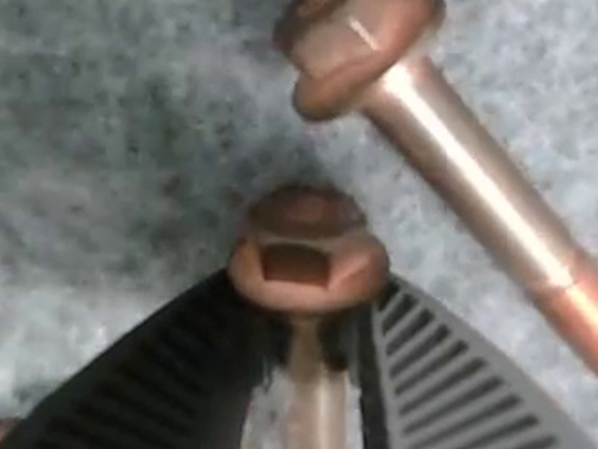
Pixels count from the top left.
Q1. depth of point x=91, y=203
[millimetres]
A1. 108

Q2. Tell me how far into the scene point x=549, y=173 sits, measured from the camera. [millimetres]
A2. 103

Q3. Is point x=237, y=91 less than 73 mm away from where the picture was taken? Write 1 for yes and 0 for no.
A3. 0

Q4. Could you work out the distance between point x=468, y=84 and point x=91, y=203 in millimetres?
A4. 49

